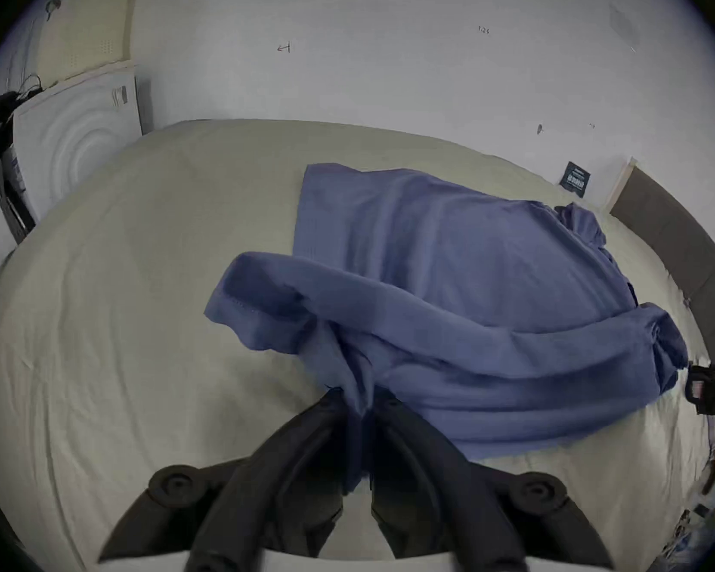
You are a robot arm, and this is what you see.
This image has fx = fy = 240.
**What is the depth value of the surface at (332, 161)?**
about 37.8 centimetres

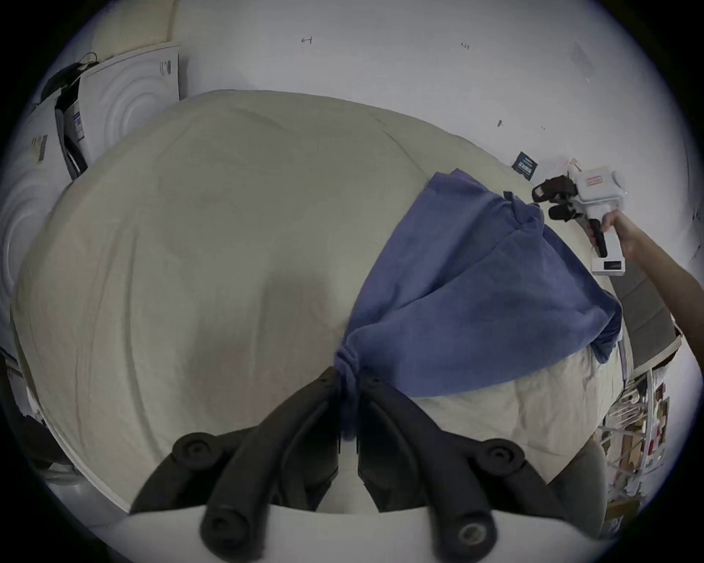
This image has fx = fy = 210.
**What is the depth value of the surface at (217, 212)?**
about 16.5 centimetres

